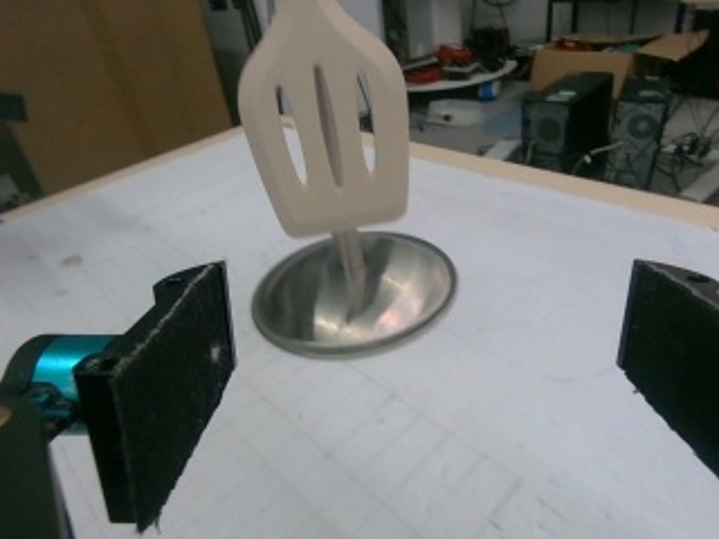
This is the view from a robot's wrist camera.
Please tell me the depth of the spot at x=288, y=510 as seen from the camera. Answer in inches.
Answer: Approximately 8.6in.
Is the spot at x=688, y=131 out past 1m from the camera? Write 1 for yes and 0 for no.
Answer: 1
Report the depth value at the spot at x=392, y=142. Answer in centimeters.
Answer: Approximately 24.9cm.
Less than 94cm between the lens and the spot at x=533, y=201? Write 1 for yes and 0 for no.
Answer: 1
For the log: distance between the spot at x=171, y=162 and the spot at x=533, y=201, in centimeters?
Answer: Approximately 47.1cm.
